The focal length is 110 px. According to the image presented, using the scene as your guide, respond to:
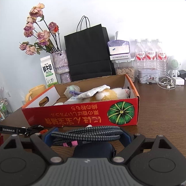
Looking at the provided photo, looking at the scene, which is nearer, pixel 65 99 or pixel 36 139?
pixel 36 139

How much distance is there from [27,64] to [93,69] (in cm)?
75.3

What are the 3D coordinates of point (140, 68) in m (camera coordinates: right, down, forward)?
(0.258, -0.138, 0.524)

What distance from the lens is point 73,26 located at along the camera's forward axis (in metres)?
0.615

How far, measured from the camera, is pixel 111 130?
0.109 meters

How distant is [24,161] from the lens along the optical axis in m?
0.041

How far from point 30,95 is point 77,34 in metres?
0.420

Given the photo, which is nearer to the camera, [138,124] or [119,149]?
[119,149]

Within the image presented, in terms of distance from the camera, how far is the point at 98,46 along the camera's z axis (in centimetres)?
51.5

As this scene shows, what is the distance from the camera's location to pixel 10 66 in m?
1.041

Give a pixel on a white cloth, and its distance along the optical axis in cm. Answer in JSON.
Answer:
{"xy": [94, 89], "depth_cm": 23.0}

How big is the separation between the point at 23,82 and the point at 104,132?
126.0 centimetres

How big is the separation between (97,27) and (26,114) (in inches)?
19.69

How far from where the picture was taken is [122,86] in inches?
16.59

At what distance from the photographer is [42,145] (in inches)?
2.51

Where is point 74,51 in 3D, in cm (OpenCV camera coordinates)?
(-10.3, -24.6, 58.1)

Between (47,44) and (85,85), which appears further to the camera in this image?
(47,44)

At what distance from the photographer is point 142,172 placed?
0.126ft
